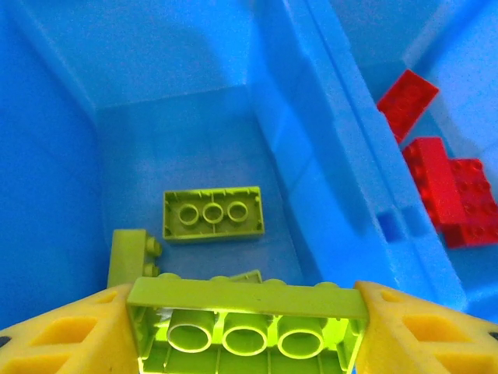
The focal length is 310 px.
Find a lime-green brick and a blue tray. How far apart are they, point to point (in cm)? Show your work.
Lime-green brick: at (219, 213), depth: about 21.0 cm
Blue tray: at (135, 99), depth: about 24.7 cm
Gap in the image plane: about 11.4 cm
Depth gap = 24.7 - 21.0 = 3.7 cm
Total distance = sqrt(gap in the image plane^2 + depth gap^2) = sqrt(11.4^2 + 3.7^2) = 12.0 cm
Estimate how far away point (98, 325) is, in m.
0.067
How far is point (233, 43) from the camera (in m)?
0.217
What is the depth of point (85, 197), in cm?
19.6
